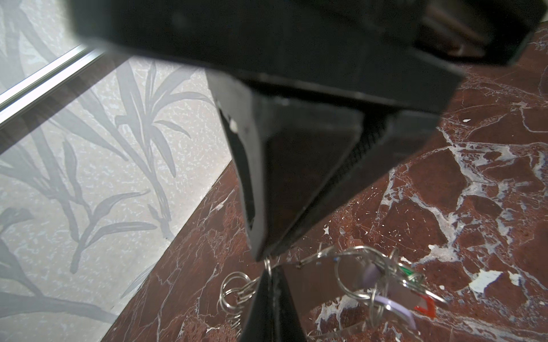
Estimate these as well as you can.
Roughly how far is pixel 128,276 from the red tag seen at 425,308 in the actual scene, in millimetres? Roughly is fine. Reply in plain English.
Estimated: 611 mm.
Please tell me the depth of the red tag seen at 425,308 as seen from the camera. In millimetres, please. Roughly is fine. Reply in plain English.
181 mm.
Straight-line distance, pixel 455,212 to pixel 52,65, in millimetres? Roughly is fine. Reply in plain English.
The distance is about 672 mm.
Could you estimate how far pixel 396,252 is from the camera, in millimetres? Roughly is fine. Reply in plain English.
About 219 mm.
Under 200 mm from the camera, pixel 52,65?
no
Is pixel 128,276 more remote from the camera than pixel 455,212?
yes
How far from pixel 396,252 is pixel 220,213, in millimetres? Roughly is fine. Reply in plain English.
Somewhere around 368 mm.
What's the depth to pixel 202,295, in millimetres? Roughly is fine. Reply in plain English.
Pixel 202,295 sits about 344 mm away.
